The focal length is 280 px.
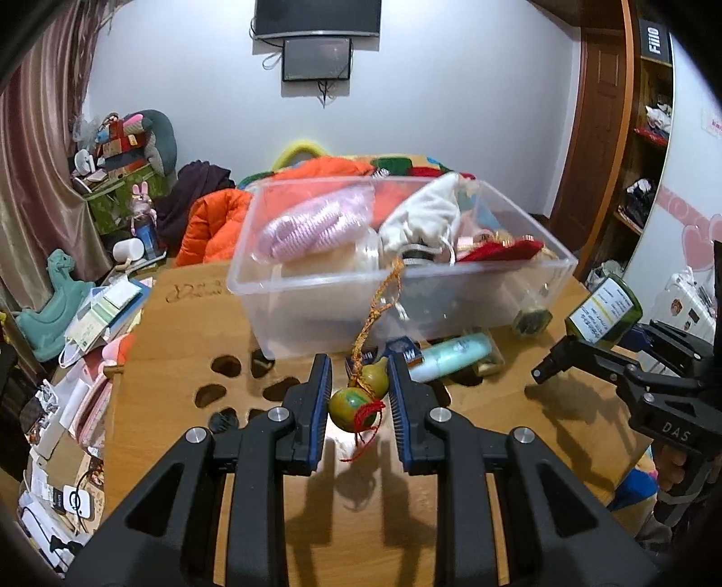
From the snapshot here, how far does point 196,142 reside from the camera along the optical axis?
53.72 inches

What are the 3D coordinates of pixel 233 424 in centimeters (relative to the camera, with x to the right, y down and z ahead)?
(-8.1, 8.5, 14.9)

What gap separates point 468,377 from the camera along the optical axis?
187 mm

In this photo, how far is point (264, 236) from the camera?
177mm

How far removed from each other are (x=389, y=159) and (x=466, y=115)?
1.13m

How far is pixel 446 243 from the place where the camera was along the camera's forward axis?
0.20 m

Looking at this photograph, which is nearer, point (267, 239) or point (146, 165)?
point (267, 239)

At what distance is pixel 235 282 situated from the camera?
14.0 centimetres

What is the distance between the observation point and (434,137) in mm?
1651

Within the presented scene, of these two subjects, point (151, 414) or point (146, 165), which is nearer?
point (151, 414)

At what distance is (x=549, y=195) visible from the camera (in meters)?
2.04

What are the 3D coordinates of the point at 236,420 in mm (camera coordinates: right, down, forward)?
(-80, 83, 152)

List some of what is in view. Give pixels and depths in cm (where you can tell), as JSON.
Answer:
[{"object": "clear plastic bin", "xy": [496, 288]}, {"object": "pale teal tube", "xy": [451, 355], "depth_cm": 17.9}, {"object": "braided orange cord", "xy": [376, 307]}, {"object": "wooden table", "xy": [189, 316], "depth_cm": 21.3}, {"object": "small green gourd charm", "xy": [361, 397], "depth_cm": 9.9}, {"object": "green glass jar", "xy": [602, 311]}]

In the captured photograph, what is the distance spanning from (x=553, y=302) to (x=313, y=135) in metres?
1.72

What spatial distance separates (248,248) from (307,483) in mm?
152

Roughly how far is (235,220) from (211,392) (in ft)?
0.98

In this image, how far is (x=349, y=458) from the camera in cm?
14.1

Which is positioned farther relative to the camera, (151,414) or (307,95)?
(307,95)
